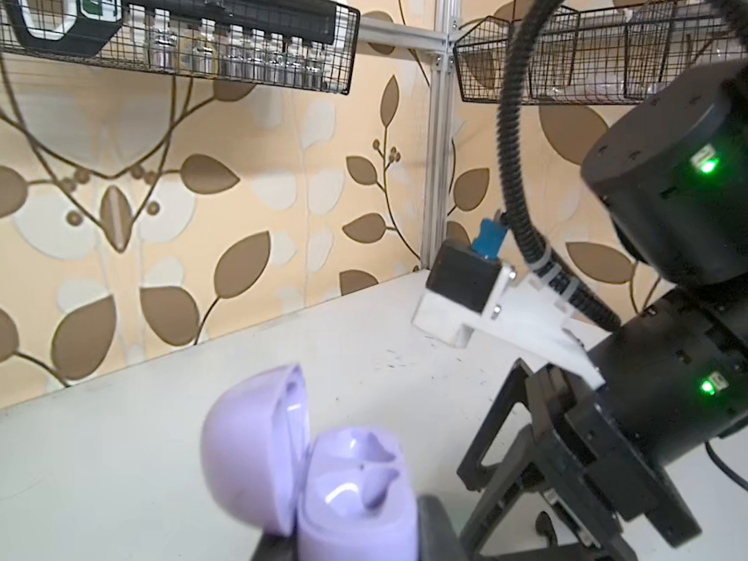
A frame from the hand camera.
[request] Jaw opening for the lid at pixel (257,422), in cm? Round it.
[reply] 2
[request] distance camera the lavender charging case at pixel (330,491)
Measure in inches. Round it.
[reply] 3
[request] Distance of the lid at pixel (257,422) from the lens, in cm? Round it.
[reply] 8
